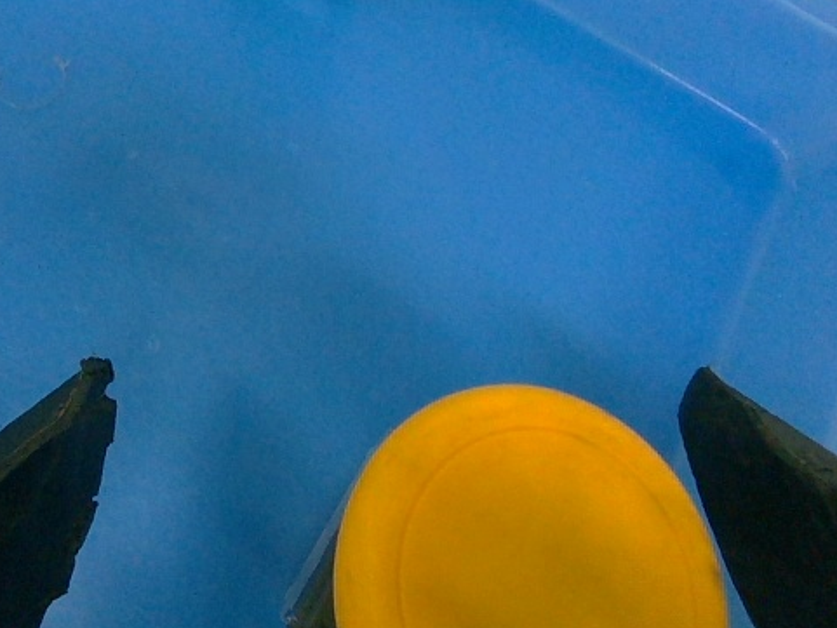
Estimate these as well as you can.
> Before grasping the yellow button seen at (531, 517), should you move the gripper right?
Yes.
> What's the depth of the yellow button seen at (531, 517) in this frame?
0.068 m.
